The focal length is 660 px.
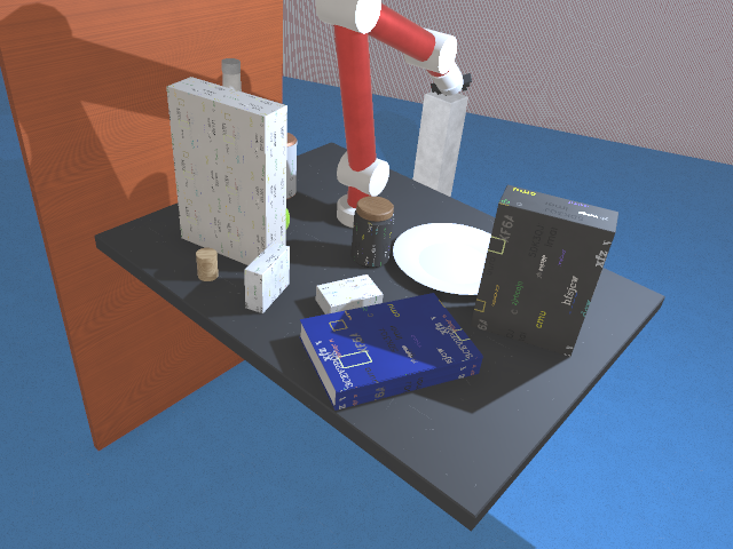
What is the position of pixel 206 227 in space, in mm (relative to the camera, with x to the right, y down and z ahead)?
(-274, -82, 1126)

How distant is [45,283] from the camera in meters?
2.208

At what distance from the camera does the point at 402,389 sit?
0.906 meters

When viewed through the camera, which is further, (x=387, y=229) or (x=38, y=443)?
(x=38, y=443)

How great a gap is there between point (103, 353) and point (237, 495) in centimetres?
47.2

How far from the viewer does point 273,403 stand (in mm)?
1860

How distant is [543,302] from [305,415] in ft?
3.377

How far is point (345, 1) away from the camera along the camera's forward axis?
94.7 centimetres

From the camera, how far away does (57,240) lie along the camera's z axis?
4.327 feet

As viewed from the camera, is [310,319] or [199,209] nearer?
[310,319]

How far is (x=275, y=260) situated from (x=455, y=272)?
1.074 feet

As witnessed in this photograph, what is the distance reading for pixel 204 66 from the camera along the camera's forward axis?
1.403 metres

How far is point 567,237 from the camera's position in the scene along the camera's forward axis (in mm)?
898

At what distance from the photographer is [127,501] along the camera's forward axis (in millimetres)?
1570

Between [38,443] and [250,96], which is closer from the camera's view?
[250,96]

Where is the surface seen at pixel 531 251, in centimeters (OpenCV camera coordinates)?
(23.5, -3.3, 92.9)

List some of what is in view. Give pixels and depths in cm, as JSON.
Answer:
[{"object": "cylinder", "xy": [206, 264], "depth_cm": 106.0}, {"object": "box", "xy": [542, 268], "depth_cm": 93.8}, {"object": "plate", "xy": [443, 256], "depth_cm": 118.8}]

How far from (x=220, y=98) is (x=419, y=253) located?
43.9 cm
